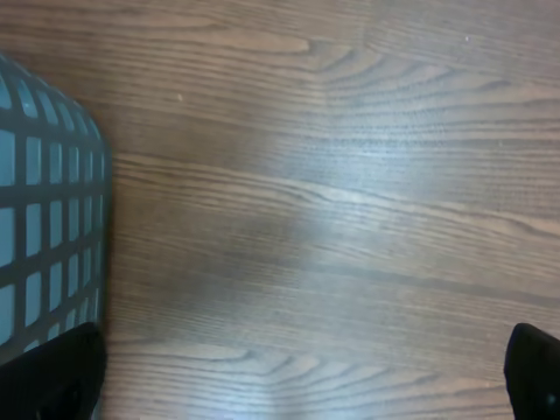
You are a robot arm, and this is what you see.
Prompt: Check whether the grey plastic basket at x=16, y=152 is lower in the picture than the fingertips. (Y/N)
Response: N

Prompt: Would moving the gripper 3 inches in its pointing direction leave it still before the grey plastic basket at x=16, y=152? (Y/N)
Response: Y

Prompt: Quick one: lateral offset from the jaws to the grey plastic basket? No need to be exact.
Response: left 5 inches

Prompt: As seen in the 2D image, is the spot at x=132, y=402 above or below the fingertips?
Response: below

